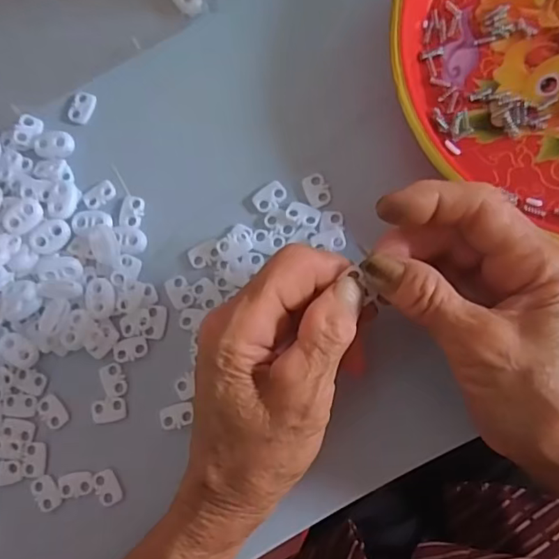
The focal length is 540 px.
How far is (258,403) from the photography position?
20.3 cm

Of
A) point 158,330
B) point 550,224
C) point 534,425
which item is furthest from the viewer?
point 158,330

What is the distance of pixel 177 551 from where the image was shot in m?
0.21

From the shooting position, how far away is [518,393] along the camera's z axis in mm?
190

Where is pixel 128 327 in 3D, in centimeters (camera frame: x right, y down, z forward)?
(-8.0, 2.8, 29.9)

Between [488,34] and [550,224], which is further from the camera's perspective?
[488,34]

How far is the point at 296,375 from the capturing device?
0.658ft

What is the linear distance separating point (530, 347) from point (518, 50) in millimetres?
178

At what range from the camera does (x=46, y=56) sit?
35.3 centimetres

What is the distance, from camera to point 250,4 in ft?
1.08

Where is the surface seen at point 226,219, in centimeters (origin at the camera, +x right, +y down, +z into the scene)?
(-2.8, -3.1, 30.5)

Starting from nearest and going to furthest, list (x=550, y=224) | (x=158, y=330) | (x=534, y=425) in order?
(x=534, y=425)
(x=550, y=224)
(x=158, y=330)

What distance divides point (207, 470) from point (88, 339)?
119mm

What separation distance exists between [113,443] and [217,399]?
11.0cm

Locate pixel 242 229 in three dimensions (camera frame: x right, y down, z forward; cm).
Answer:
(-1.9, -2.5, 30.0)

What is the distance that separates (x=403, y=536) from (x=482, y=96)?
0.30 metres

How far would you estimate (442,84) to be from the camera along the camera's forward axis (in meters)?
0.30

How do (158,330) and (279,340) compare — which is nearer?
(279,340)

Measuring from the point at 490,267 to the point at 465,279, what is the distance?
0.86 inches

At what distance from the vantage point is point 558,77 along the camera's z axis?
0.28 meters

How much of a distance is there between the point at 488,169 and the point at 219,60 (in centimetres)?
16.3

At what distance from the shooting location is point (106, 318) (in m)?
0.30

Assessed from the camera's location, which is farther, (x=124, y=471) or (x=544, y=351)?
(x=124, y=471)
